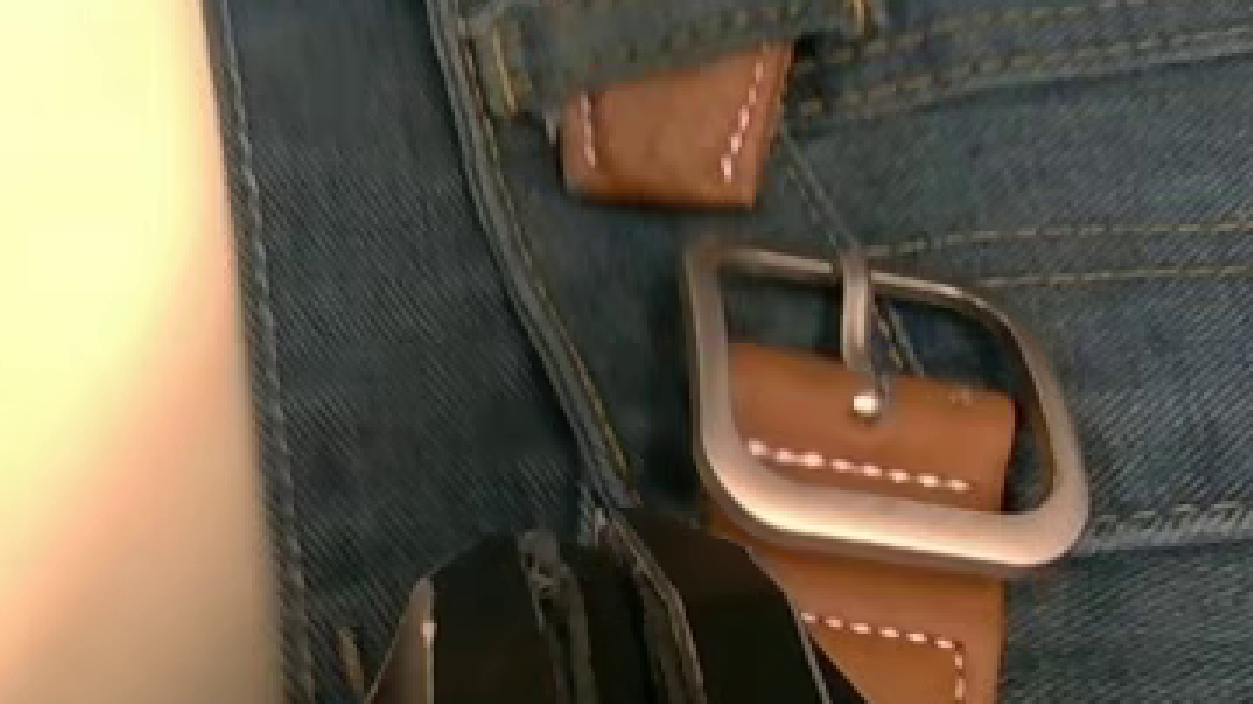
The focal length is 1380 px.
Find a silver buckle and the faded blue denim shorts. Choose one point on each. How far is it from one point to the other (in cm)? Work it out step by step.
Silver buckle: at (799, 513), depth ≈ 12.7 cm
Faded blue denim shorts: at (1226, 71), depth ≈ 16.8 cm
Difference in the image plane ≈ 8.3 cm
Depth difference = 16.8 - 12.7 = 4.1 cm
Straight-line distance = √(difference in the image plane² + depth difference²) = √(8.3² + 4.1²) = 9.3 cm
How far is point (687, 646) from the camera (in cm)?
7.0
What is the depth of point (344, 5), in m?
0.172
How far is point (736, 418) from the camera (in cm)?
13.4
